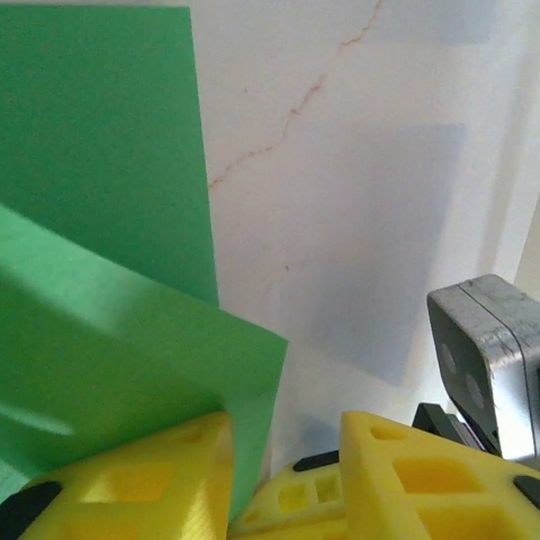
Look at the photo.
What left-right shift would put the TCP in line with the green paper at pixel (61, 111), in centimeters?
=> left by 3.6 cm
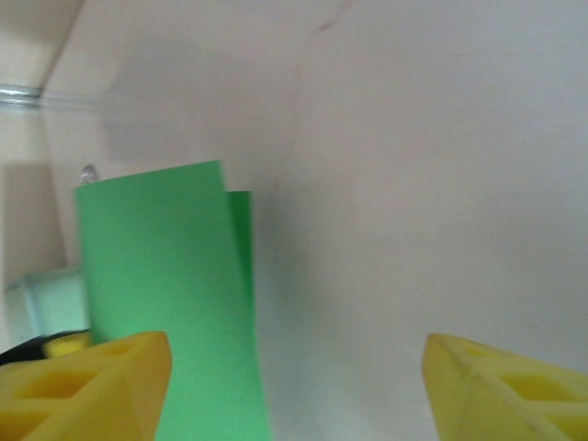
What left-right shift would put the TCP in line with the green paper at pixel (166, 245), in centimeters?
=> left by 6.6 cm
